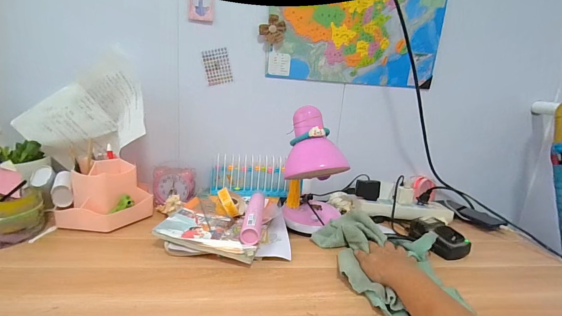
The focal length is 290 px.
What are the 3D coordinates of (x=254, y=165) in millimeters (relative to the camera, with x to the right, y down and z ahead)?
(-66, 17, 717)

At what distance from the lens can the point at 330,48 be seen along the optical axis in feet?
2.306

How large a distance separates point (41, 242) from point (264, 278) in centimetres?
41.8

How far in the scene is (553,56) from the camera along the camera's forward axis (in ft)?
2.738

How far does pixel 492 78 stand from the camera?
1.022 metres

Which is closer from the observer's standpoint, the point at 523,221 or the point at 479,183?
the point at 523,221

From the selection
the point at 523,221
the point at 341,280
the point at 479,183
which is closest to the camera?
the point at 341,280

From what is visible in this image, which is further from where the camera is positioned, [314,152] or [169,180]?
[169,180]

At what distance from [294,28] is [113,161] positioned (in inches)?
19.42

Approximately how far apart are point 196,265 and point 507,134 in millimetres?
1023

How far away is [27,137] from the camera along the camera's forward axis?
604 millimetres

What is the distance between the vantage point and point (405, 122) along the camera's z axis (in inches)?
30.36

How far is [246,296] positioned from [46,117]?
1.883 feet

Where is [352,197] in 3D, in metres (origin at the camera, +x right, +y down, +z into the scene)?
(0.180, 0.100, 0.746)

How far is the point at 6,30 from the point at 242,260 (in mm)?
748

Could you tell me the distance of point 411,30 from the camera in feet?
2.349

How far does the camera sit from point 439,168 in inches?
47.54

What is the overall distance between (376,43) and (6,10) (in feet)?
2.805

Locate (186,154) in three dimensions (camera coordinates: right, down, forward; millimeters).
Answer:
(-234, -9, 720)

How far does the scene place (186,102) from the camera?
2.301 feet

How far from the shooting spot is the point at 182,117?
70.7 centimetres

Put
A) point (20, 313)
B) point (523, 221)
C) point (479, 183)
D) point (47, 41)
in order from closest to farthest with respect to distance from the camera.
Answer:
point (20, 313), point (47, 41), point (523, 221), point (479, 183)

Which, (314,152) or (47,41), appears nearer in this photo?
(314,152)
